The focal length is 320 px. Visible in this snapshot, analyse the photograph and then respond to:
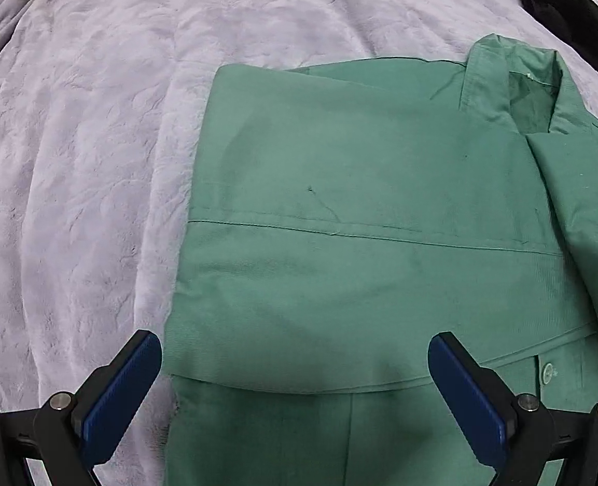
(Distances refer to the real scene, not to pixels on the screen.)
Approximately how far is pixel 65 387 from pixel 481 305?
0.887ft

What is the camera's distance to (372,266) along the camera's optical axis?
175 mm

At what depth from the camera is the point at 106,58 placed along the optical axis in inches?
9.85

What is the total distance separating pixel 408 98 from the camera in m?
0.206

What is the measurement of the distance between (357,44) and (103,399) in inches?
11.56

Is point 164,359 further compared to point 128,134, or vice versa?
point 128,134

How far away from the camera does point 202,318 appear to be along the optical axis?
0.159 metres

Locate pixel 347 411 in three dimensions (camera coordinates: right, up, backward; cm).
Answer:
(2.6, -8.8, -14.9)

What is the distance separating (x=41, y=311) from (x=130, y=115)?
17.1cm

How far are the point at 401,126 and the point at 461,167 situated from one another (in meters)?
0.050

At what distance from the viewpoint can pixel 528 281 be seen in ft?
0.573

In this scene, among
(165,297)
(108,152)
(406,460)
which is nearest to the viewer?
(406,460)

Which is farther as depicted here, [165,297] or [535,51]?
[535,51]

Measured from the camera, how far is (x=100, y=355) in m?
0.166

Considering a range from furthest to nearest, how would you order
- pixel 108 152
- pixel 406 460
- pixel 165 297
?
pixel 108 152 > pixel 165 297 > pixel 406 460

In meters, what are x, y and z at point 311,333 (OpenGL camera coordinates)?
(0.007, -0.046, -0.161)

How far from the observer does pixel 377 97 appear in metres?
0.205

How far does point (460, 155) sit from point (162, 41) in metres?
0.289

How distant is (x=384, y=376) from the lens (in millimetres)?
155

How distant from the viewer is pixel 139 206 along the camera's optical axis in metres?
0.200

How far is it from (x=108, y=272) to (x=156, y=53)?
212 mm

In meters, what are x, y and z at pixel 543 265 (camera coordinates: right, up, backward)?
(0.174, -0.017, -0.178)
